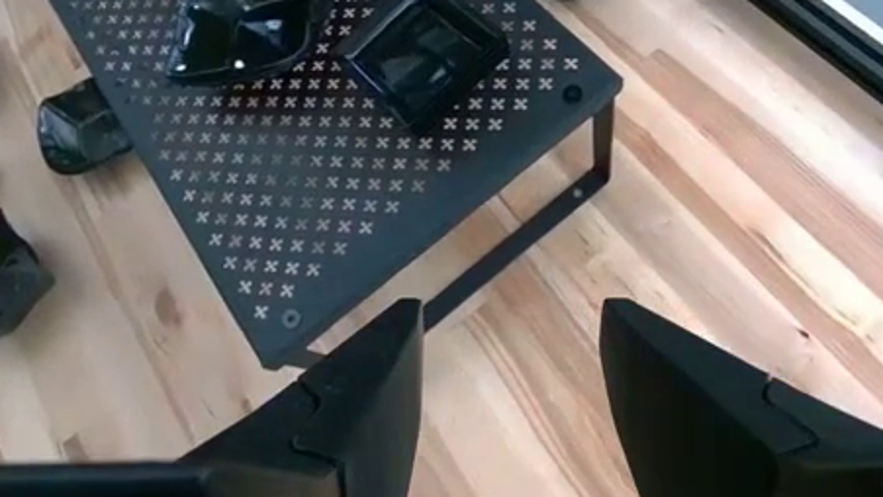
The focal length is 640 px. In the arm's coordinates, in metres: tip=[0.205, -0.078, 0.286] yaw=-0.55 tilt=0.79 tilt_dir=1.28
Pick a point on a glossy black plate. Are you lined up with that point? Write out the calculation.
Glossy black plate: pixel (255, 8)
Where the gripper would land, going straight down: (609, 433)
Error right in the image ≈ -0.153 m
Error up in the image ≈ 0.200 m
Image right, in the arm's axes = (cos(yaw), sin(yaw)) = (cos(-0.55), sin(-0.55)) = (0.853, -0.523)
Image up, in the arm's axes = (-sin(yaw), cos(yaw)) = (0.523, 0.853)
Move = error right · image right + error up · image up = -0.153 · (0.853, -0.523) + 0.200 · (0.523, 0.853) = (-0.026, 0.251) m
Goal = tip + move = (0.205, -0.078) + (-0.026, 0.251) = (0.179, 0.173) m
Length of the move = √((-0.026)² + 0.251²) = 0.252 m
Lined up (within 0.02 m)? 0.252 ≥ 0.02, so no
